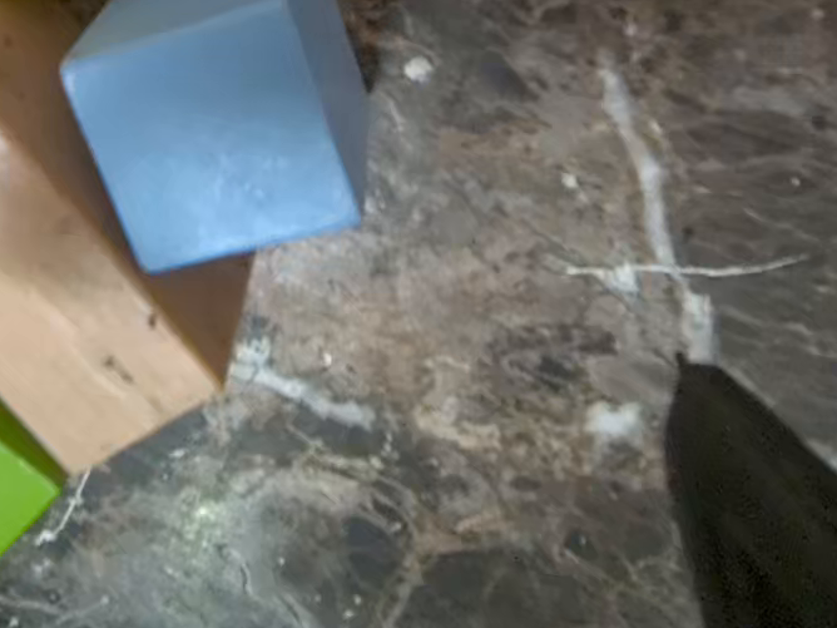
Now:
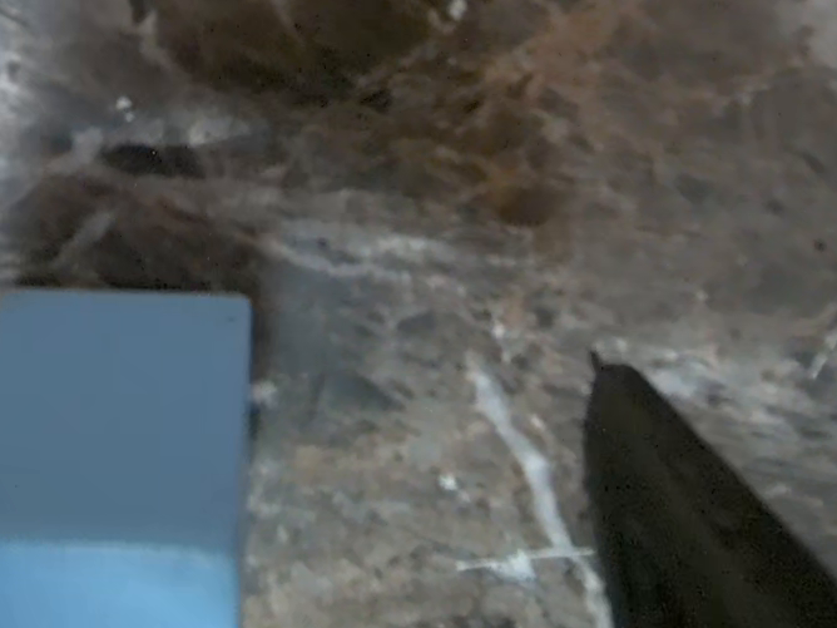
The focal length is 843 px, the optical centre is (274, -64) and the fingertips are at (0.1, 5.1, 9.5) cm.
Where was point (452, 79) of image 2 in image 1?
out of view
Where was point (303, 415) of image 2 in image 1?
[449, 97]
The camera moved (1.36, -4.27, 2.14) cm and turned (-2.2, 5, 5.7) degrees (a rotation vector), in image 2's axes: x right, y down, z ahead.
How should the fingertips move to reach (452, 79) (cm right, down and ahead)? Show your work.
In image 1: out of view, so can't triangulate
Depth by eye: about 9.4 cm
Right of the camera = (x - centre x) * depth / focal length = (452 - 274) * 9.4 / 843 = 2.0 cm
Down from the camera = (y - centre y) * depth / focal length = (79 - (-64)) * 9.4 / 843 = 1.6 cm
Offset = (right, down, depth) - fingertips = (2.0, 1.6, 9.4) - (0.1, 5.1, 9.5) = (1.9, -3.5, -0.1) cm
Is that point where the fingertips would close? no
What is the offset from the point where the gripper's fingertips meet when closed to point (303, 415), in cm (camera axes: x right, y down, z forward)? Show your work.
In image 1: (449, 97)
Lens distortion: small
With the camera's turn undone = (449, 97) rotated by (2.2, -5, -5.7) degrees = (386, 47)
Parallax in y = 47 - 415 = -368 px
Pixels from centre = 47 - (-64) = 111 px
Depth = (focal length * move down - pixels from centre * move ahead) / parallax = (843 * (-4.27) - 111 * 2.14) / (-368) = (-3599.61 - 237.54) / (-368) = -3837.15 / (-368) = 10.4 cm
Right of the camera: about 0.3 cm
Down from the camera: about 5.5 cm
Offset = (right, down, depth) - fingertips = (0.3, 5.5, 10.4) - (0.1, 5.1, 9.5) = (0.2, 0.4, 0.9) cm
Is that point where the fingertips would close? maybe
